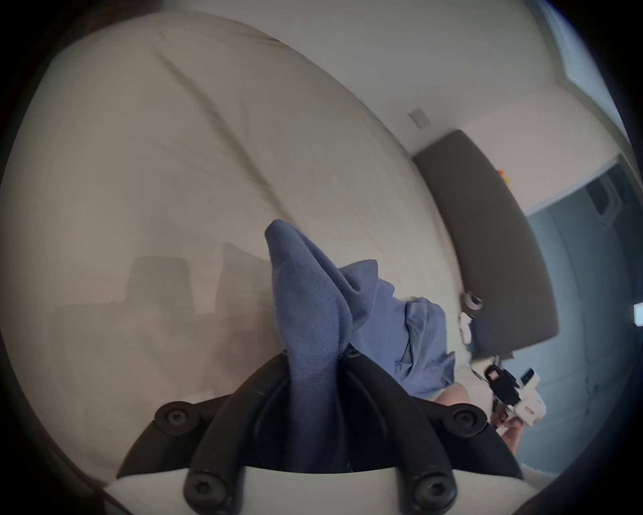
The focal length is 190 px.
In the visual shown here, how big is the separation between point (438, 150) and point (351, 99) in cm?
81.3

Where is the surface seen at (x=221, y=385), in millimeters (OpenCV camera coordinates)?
(-75, 94, 108)

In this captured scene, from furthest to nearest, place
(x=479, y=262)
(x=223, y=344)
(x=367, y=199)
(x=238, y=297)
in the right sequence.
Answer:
(x=479, y=262) > (x=367, y=199) > (x=238, y=297) > (x=223, y=344)

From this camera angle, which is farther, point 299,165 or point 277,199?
point 299,165

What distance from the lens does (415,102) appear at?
909 mm

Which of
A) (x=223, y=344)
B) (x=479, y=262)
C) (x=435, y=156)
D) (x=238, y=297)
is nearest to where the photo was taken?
(x=223, y=344)

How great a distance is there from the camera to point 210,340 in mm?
117

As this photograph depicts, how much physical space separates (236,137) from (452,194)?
126.3cm

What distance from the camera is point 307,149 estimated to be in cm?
28.3

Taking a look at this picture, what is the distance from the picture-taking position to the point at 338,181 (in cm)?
30.6

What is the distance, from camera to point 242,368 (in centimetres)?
12.4

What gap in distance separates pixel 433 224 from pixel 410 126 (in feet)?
2.952

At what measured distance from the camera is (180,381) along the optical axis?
9.1 centimetres

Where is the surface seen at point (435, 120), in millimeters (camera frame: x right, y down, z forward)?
(832, -1014, 995)

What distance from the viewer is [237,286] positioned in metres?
0.145

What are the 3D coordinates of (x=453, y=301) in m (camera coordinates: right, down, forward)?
(0.478, 0.158, 0.575)

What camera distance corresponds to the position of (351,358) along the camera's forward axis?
0.083 m

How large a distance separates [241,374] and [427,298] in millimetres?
400

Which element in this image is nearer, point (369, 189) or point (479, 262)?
point (369, 189)

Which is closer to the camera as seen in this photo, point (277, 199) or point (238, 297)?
point (238, 297)

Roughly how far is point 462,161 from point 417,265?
1128mm

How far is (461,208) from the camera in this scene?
92.8cm

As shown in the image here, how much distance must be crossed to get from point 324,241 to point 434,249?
0.523 m
